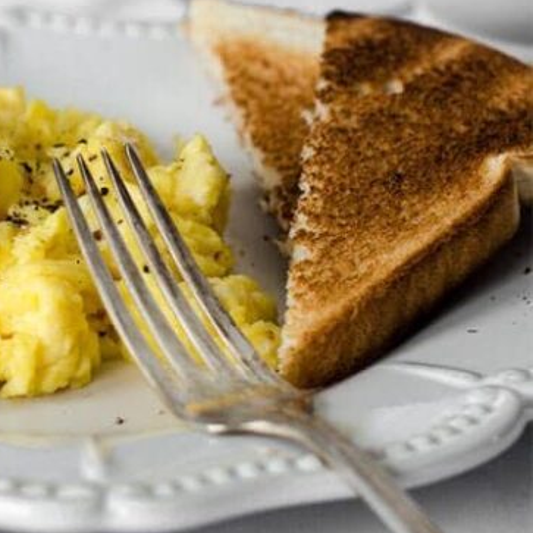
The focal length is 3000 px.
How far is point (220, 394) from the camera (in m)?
0.565
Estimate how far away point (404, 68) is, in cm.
68.2
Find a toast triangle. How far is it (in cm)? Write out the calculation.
Pixel: (263, 87)
Endpoints: (241, 6), (287, 231)
Size in pixels = √((287 - 241)² + (231 - 6)²) = 230 px
Physical size ≈ 5.3 cm
Distance = focal length · physical size / size in pixels = 3000 · 5.3 / 230 = 69.1 cm
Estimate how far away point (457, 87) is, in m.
0.671
